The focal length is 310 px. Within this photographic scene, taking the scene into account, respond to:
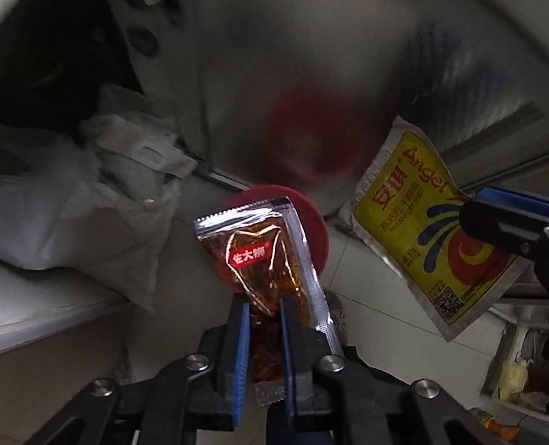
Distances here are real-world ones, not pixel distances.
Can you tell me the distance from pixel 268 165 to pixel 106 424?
530 millimetres

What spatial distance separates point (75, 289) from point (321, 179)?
462 millimetres

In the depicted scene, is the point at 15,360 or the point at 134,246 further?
the point at 134,246

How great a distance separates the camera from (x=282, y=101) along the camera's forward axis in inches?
13.19

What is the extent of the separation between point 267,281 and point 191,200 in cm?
70.4

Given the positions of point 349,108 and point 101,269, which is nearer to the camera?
point 349,108

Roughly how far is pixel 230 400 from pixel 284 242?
2.72 inches

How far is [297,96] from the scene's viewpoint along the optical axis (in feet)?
1.03

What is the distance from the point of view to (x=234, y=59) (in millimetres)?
284

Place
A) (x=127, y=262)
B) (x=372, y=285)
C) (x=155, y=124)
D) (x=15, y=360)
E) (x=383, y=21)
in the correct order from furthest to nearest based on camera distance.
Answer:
(x=372, y=285) → (x=127, y=262) → (x=155, y=124) → (x=15, y=360) → (x=383, y=21)

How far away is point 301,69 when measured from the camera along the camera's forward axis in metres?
0.27

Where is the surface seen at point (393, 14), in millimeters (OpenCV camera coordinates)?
(80, -135, 160)

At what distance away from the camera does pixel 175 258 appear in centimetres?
76.4

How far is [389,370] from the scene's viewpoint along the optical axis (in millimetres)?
814

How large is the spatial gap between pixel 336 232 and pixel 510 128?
647 millimetres

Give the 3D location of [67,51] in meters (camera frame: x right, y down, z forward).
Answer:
(-0.266, -0.226, 0.293)

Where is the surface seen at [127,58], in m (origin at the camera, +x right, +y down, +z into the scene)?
(-0.191, -0.219, 0.337)

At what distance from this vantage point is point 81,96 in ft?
1.25

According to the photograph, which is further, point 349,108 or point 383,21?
point 349,108

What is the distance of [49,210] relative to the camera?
12.26 inches

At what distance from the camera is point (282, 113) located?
365 millimetres

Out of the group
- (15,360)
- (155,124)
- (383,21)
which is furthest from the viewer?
(155,124)

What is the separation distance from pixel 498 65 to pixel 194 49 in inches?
11.03
